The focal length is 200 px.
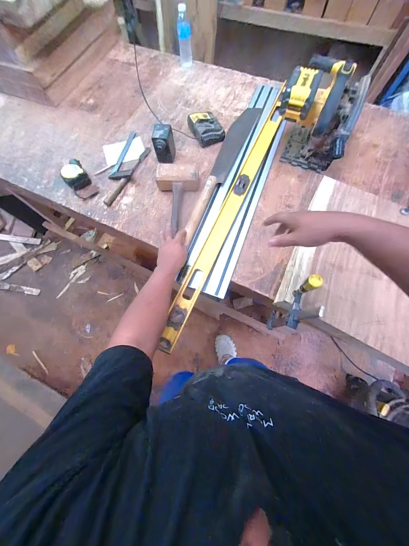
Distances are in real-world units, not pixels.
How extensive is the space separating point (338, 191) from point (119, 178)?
76.4cm

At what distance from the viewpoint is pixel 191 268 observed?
24.08 inches

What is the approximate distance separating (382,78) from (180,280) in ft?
6.243

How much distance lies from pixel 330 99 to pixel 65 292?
1836mm

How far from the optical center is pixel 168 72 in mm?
974

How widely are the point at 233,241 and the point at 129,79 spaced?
99.1cm

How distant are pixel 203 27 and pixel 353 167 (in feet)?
5.322

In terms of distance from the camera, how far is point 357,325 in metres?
0.501

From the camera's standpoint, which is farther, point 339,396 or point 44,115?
point 339,396

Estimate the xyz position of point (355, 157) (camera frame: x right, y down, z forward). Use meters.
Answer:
(0.588, -0.451, 0.778)

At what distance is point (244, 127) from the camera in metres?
0.821

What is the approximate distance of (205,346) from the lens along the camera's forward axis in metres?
1.367

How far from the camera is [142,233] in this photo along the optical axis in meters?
0.692

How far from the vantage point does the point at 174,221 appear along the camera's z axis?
2.119 feet

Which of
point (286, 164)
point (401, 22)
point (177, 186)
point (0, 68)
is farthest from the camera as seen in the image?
point (401, 22)

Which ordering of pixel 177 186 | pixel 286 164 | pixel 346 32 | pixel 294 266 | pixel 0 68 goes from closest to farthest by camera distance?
pixel 294 266
pixel 177 186
pixel 286 164
pixel 0 68
pixel 346 32

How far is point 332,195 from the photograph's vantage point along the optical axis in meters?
0.634

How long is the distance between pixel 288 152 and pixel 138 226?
25.16 inches

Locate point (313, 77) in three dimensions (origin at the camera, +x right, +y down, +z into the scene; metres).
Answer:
(0.312, -0.561, 0.573)

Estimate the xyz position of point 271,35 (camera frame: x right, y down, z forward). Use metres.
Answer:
(0.540, -1.907, 1.603)

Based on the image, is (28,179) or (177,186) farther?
(28,179)

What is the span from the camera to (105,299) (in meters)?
1.517

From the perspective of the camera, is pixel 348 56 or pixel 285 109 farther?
pixel 348 56
